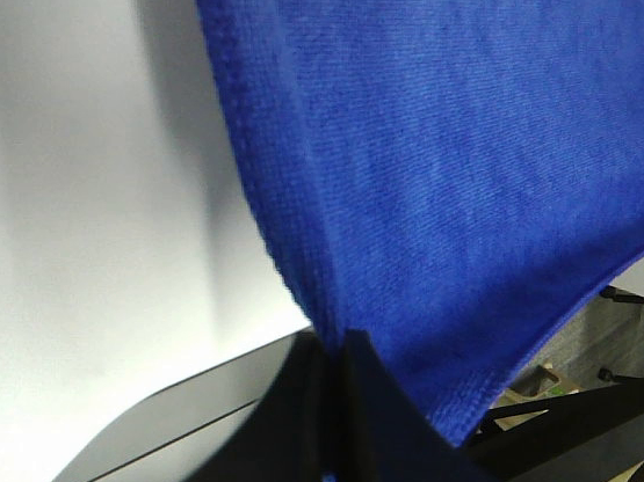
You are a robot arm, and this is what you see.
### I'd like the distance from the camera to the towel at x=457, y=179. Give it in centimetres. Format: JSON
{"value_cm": 21.1}

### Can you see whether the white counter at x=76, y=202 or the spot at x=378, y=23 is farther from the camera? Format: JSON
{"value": "spot at x=378, y=23"}

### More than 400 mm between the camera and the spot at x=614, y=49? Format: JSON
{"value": false}

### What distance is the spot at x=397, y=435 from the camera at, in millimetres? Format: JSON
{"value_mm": 80}

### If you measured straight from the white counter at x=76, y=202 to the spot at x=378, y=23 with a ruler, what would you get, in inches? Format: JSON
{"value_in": 4.0}

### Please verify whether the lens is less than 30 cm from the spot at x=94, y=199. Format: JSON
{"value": true}

